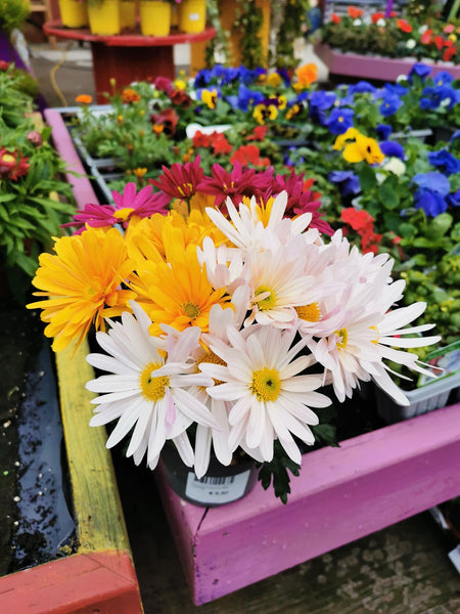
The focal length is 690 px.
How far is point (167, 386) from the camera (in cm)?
58.2
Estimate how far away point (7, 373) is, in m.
1.023
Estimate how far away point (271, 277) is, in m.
0.586
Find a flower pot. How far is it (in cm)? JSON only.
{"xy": [210, 483], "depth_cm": 72.7}
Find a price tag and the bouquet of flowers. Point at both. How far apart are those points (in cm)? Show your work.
Price tag: pixel (216, 487), depth ≈ 73.5 cm
Bouquet of flowers: pixel (224, 314), depth ≈ 55.2 cm
Offset across the image ≈ 18.7 cm
Depth offset = 73.5 - 55.2 = 18.3 cm
Total distance = √(offset across the image² + depth offset²) = √(18.7² + 18.3²) = 26.2 cm
